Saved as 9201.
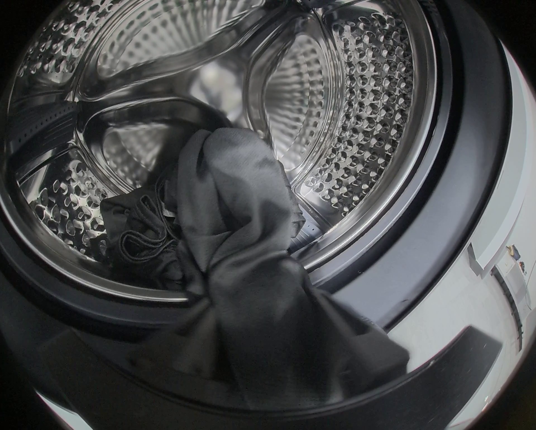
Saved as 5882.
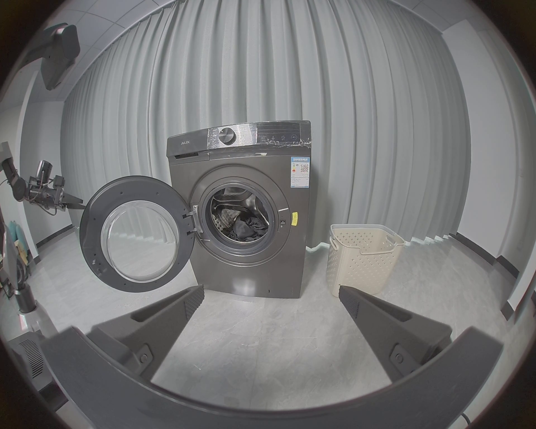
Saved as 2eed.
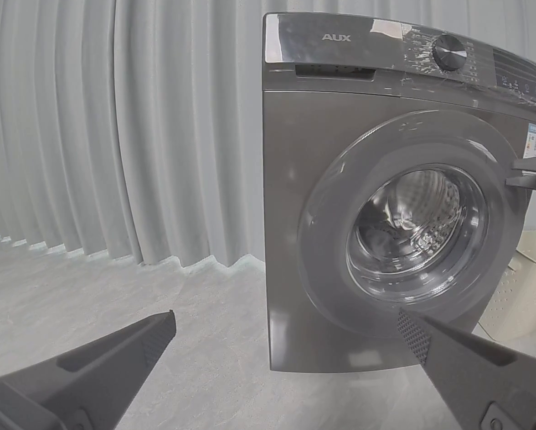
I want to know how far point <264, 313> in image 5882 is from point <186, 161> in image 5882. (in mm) Around 788 millimeters.
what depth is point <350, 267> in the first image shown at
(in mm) Looks like 102 millimeters.
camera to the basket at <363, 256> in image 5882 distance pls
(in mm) Close to 585 millimeters.
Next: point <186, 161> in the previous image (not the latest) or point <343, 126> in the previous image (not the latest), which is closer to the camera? It looks like point <186, 161> in the previous image (not the latest) is nearer.
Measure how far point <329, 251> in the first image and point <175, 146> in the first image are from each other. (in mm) Best guess: 246 millimeters.
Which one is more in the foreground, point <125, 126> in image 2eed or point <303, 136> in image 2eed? That would be point <303, 136> in image 2eed.
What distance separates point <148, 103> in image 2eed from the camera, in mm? Somewhere near 834 millimeters.
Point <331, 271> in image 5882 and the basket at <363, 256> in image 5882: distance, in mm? My estimate is 214 millimeters.
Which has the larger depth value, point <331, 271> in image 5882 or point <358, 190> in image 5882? Point <358, 190> in image 5882 is deeper.
